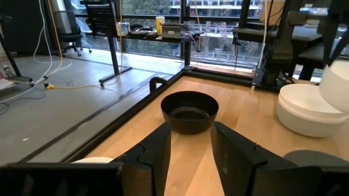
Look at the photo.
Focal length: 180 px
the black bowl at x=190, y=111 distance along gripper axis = 40.9 cm
